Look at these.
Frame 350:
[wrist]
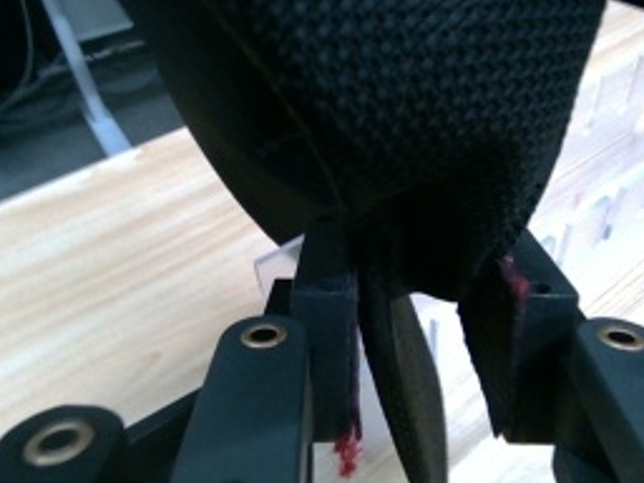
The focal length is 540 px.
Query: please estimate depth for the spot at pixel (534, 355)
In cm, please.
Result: 7.6 cm
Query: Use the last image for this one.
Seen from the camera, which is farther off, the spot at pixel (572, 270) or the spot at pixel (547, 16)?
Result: the spot at pixel (572, 270)
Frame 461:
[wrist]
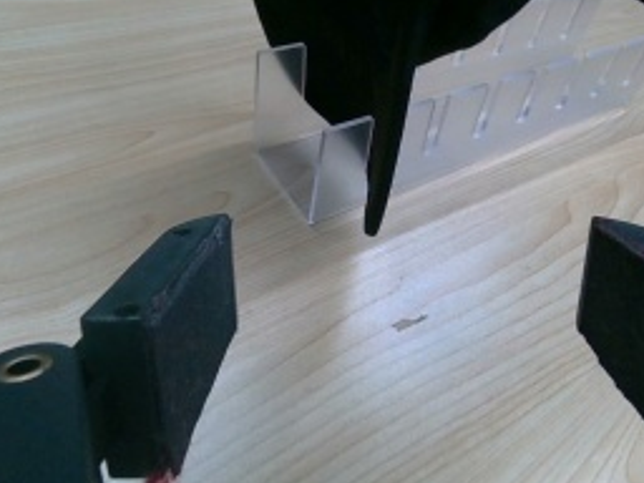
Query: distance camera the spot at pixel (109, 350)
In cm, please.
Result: 6.9 cm
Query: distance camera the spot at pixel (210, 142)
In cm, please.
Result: 32.4 cm
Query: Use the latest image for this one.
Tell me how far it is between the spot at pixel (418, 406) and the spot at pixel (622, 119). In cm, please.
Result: 30.0 cm
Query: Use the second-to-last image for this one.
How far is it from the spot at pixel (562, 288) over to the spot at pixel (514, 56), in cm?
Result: 3.4 cm
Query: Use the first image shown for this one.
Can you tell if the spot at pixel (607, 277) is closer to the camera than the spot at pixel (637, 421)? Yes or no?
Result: no
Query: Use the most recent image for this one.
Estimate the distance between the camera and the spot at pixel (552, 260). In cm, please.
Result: 30.0 cm
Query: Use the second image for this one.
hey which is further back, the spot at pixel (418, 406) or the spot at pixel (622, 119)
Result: the spot at pixel (622, 119)
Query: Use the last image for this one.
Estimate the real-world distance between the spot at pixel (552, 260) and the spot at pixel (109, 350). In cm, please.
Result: 28.0 cm
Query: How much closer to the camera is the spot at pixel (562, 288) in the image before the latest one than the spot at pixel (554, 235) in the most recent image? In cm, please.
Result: 23.8 cm
